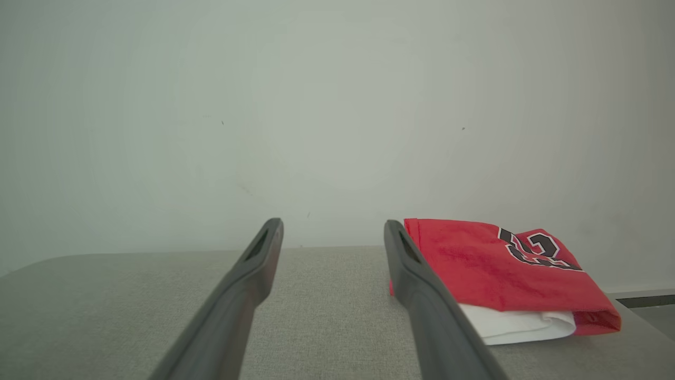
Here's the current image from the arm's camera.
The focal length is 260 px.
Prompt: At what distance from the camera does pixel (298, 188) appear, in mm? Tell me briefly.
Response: Seen from the camera, pixel (298, 188) lies at a depth of 644 millimetres.

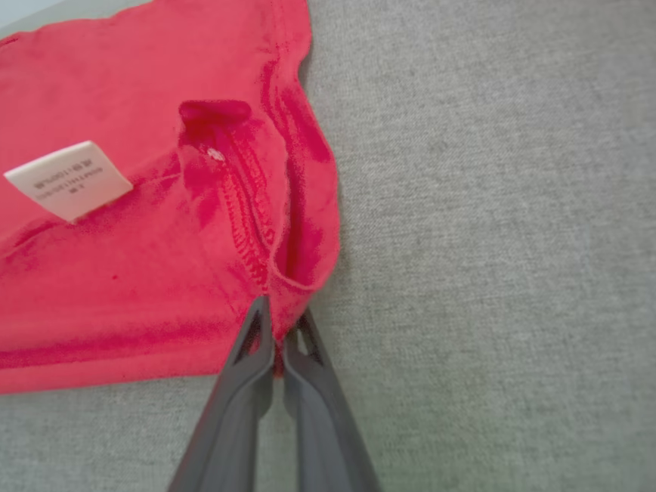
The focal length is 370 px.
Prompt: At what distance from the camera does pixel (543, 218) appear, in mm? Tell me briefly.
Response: Seen from the camera, pixel (543, 218) lies at a depth of 120 millimetres.

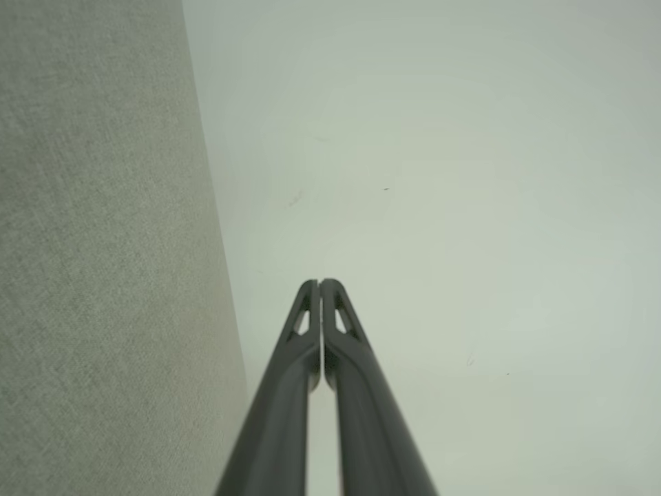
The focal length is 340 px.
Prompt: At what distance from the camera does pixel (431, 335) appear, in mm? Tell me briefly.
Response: Seen from the camera, pixel (431, 335) lies at a depth of 774 millimetres.

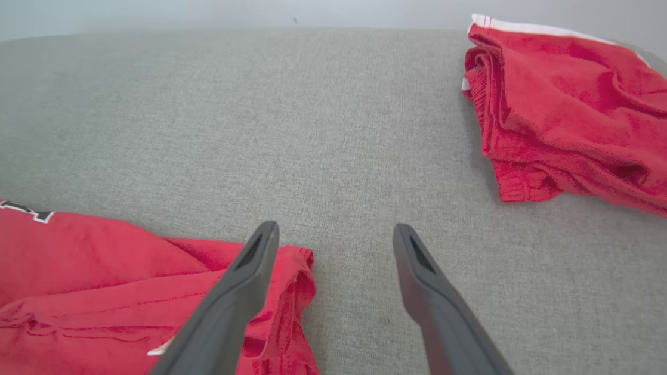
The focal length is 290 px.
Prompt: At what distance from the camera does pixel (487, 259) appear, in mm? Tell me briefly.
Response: Seen from the camera, pixel (487, 259) lies at a depth of 188 millimetres.

